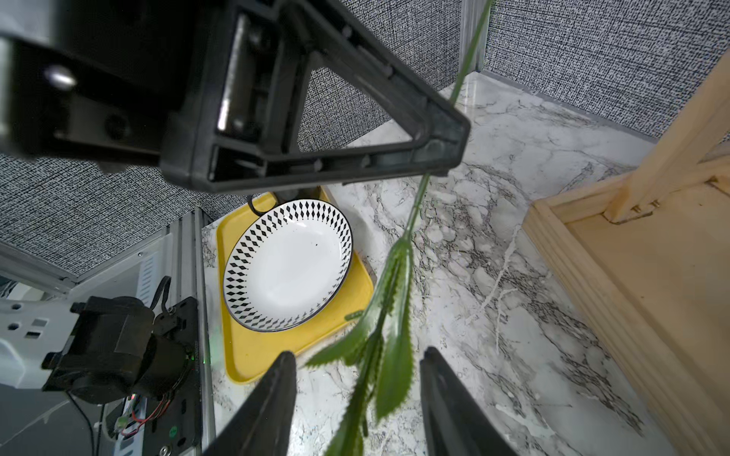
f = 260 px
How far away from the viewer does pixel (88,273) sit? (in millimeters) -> Its depth is about 556 millimeters.
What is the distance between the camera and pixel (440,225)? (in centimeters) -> Close to 40.2 centimeters.
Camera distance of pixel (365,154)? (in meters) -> 0.089 meters.
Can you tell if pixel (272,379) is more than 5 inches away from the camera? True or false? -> false
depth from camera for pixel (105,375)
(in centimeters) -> It's 25.4 centimeters away.
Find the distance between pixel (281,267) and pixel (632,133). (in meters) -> ~0.610 meters
